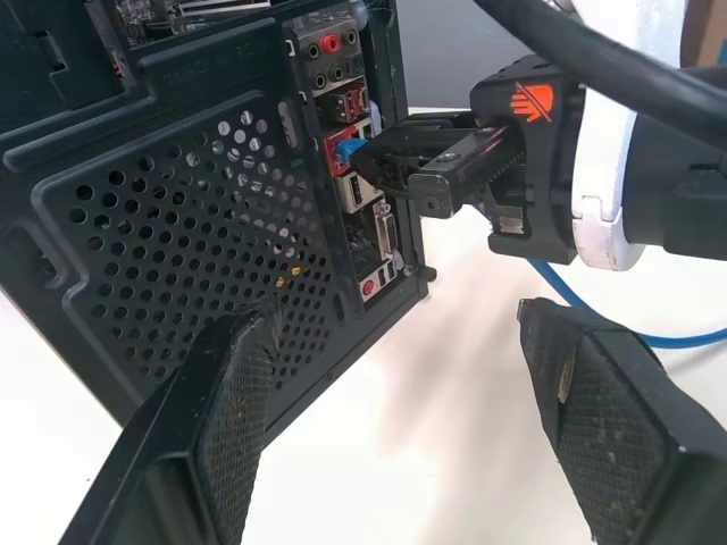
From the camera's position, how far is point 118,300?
152 mm

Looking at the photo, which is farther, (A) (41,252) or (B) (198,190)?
(B) (198,190)

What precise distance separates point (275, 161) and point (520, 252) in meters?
0.103

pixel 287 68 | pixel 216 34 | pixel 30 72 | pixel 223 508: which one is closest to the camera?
pixel 223 508

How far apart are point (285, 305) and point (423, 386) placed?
0.297 feet

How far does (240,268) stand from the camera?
0.186 metres

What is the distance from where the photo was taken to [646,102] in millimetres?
67

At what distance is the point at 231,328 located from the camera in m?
0.082

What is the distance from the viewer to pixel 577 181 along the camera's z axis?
11.4 centimetres

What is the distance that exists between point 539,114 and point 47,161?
0.454 ft

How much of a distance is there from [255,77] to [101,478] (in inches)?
5.80

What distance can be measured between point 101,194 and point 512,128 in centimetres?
12.6

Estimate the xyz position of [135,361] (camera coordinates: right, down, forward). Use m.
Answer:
(-0.084, 0.032, 0.164)

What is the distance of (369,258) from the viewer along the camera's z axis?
0.827ft

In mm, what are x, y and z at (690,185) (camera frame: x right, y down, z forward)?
(76, -21, 102)

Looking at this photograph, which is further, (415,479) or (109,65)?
(415,479)

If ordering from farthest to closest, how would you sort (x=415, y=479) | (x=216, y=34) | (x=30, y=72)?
(x=415, y=479) → (x=216, y=34) → (x=30, y=72)

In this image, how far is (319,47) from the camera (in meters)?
0.183

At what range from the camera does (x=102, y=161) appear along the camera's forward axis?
0.136 m

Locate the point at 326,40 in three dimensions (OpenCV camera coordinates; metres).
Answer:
(-0.015, -0.098, 0.184)

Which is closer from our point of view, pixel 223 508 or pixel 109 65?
pixel 223 508

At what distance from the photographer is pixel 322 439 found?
23.1cm
